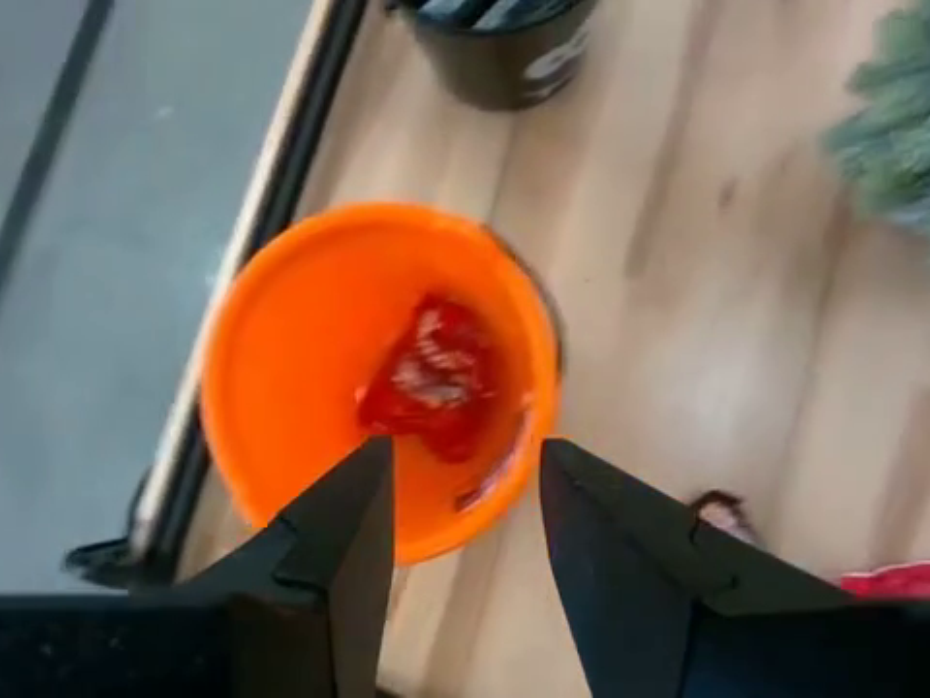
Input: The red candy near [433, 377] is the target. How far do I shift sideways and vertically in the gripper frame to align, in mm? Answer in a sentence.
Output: To line the gripper up with the red candy near [433, 377] in its own frame, it should move 1 millimetre to the right and 88 millimetres down.
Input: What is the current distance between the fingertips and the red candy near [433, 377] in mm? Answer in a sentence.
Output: Measured at the fingertips, my distance to the red candy near [433, 377] is 275 millimetres.
